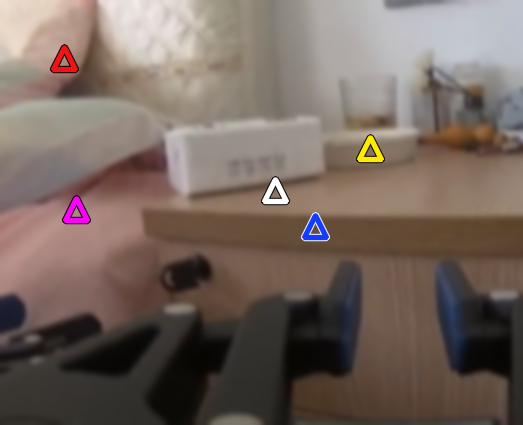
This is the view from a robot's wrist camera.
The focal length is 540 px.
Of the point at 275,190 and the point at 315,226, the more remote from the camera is the point at 275,190.
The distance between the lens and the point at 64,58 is 79cm.
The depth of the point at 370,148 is 53cm.
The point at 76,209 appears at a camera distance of 54cm.
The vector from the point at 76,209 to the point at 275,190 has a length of 23cm.
